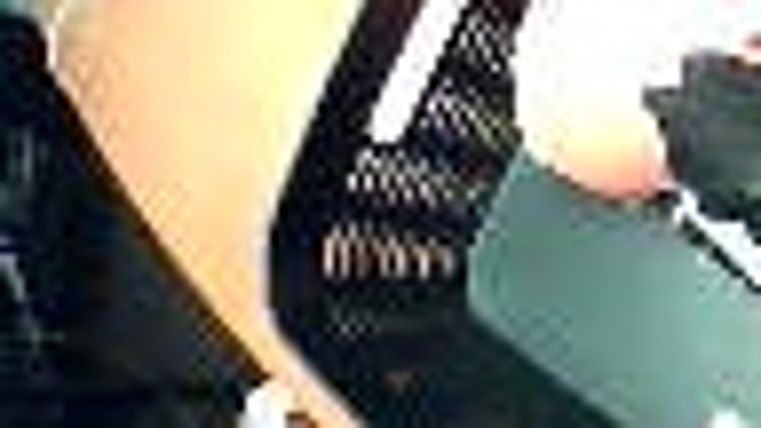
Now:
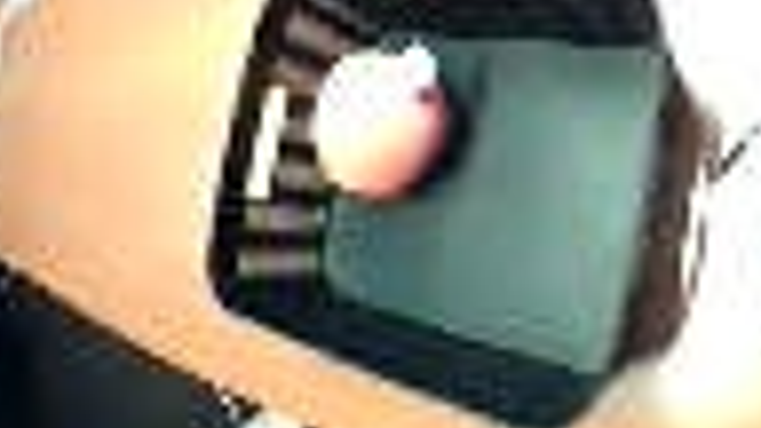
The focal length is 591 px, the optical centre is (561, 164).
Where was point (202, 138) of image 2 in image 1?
[330, 24]
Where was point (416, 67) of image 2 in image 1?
out of view
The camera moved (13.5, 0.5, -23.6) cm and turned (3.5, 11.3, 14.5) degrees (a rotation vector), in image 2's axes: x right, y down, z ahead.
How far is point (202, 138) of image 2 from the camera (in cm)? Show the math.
Match in image 1: (330, 24)
Lens distortion: too large to triangulate
Estimated depth ≈ 71.0 cm
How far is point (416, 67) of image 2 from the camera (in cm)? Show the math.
Match in image 1: out of view, so can't triangulate
Estimated depth ≈ 45.7 cm
